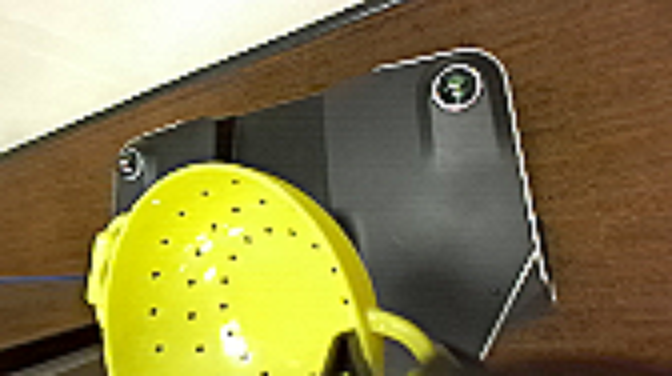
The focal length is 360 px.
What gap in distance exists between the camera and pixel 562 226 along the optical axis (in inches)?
24.44

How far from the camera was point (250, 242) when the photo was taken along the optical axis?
0.18 metres

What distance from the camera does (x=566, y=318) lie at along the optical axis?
1.972 feet

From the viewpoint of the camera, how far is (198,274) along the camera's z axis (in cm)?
18.1

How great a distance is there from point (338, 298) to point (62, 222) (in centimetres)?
128.6

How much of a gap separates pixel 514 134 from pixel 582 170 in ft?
1.01

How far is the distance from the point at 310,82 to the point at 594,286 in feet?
2.17

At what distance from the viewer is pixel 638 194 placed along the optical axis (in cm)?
58.5

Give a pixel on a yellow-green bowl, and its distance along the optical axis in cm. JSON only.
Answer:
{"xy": [222, 286], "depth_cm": 18.1}

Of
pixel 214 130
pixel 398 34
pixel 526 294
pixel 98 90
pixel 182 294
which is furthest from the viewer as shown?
pixel 98 90

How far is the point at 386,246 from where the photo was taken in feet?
1.44

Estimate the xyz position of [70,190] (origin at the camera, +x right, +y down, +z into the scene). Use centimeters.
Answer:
(-81.7, 0.7, 111.3)

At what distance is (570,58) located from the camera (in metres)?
0.62

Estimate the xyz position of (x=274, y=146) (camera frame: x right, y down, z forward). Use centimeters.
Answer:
(-9.8, -6.7, 57.9)

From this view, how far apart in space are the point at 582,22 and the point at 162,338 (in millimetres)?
750

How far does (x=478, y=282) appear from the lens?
1.285 ft

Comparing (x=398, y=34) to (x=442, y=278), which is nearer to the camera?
(x=442, y=278)

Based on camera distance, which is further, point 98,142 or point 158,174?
point 98,142
